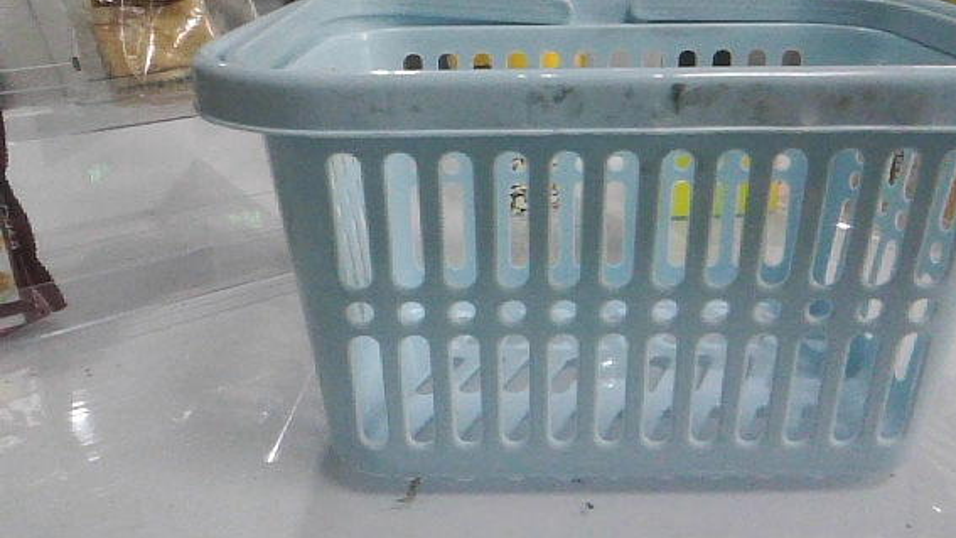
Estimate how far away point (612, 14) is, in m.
0.46
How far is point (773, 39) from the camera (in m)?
0.46
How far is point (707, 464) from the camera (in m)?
0.34
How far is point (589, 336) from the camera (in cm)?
31.5
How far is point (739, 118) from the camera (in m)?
0.26
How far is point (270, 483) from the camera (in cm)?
36.2
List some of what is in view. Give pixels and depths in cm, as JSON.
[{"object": "orange corn snack box", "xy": [955, 199], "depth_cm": 29.4}]
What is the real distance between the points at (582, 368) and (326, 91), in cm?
14.2
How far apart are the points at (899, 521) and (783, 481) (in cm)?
4.8
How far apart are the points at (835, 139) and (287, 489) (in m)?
0.26
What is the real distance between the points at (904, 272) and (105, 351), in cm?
41.0
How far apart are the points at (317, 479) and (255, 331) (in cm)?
14.9
